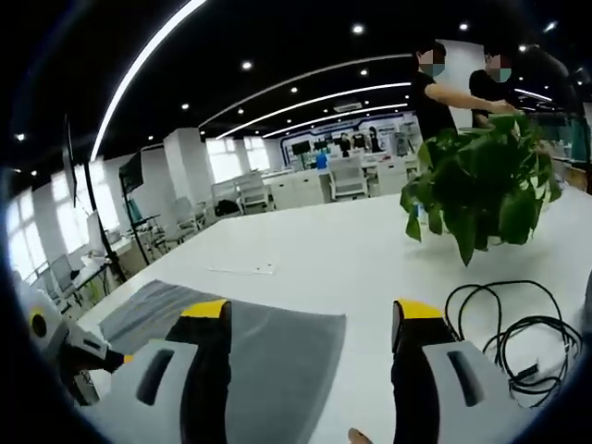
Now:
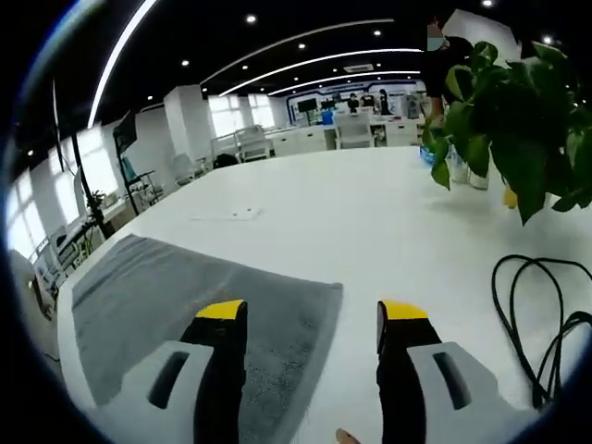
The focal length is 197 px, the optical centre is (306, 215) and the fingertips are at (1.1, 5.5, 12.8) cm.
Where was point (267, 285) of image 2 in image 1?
[291, 320]
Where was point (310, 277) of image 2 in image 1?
[322, 311]
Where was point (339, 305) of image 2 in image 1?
[344, 332]
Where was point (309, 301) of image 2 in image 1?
[321, 329]
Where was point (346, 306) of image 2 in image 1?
[349, 332]
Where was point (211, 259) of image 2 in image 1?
[249, 304]
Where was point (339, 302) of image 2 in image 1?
[344, 329]
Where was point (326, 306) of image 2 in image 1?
[334, 333]
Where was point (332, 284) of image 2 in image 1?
[338, 315]
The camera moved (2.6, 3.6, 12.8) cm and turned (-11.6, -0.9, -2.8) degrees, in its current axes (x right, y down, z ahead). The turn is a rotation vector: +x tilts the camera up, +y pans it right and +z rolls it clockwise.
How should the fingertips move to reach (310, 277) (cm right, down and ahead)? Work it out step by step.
Same point in image 1: (322, 311)
Lens distortion: too large to triangulate
Estimated depth: about 22.1 cm
Right of the camera: about 0.5 cm
Down from the camera: about 7.1 cm
Offset = (right, down, depth) - fingertips = (0.5, 7.1, 22.1) - (1.1, 5.5, 12.8) = (-0.6, 1.6, 9.3) cm
Is that point where the fingertips would close? no
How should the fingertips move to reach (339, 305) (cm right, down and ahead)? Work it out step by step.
Same point in image 1: (344, 332)
Lens distortion: too large to triangulate
Estimated depth: about 17.7 cm
Right of the camera: about 3.3 cm
Down from the camera: about 8.8 cm
Offset = (right, down, depth) - fingertips = (3.3, 8.8, 17.7) - (1.1, 5.5, 12.8) = (2.2, 3.3, 4.9) cm
Is that point where the fingertips would close? no
